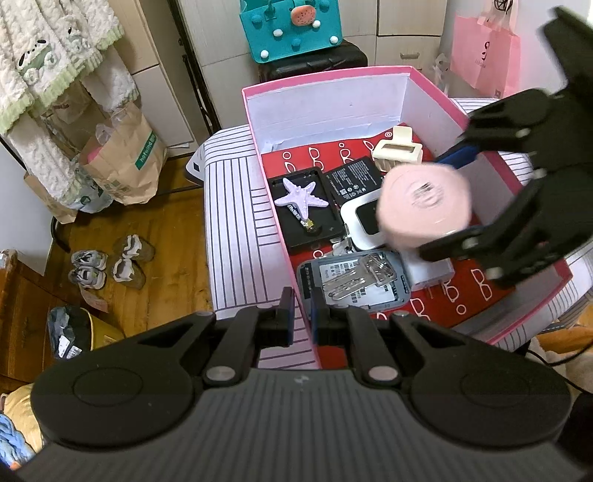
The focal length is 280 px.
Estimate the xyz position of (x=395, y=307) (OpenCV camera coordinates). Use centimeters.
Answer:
(8.5, 6.9, 22.7)

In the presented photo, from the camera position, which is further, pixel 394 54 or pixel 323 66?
pixel 394 54

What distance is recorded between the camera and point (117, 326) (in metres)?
0.887

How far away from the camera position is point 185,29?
0.720m

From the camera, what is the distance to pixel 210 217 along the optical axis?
0.311 metres

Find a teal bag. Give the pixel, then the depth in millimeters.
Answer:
[289, 28], 665 millimeters

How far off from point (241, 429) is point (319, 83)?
311 mm

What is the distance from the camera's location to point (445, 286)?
22.5 centimetres

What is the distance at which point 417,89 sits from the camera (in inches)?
10.96

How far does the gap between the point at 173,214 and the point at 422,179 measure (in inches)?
44.99

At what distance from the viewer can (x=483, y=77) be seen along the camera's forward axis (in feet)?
2.274

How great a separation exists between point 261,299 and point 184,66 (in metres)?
1.173

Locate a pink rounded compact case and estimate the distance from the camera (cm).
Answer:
(425, 205), 19.7 cm

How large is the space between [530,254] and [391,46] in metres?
1.163

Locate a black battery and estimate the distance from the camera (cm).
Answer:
(352, 177), 30.9 cm

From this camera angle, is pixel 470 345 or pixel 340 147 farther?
pixel 340 147

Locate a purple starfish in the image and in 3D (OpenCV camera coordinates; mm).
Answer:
(300,198), at (1, -32, 279)

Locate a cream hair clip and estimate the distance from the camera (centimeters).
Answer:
(399, 149), 29.1 centimeters

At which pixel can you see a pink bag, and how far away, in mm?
(485, 56), 645 mm

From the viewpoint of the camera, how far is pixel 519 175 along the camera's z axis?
12.62 inches

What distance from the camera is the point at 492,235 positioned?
13.9 centimetres

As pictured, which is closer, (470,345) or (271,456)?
(271,456)

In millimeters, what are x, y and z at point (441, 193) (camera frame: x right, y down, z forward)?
(111, -29, 195)
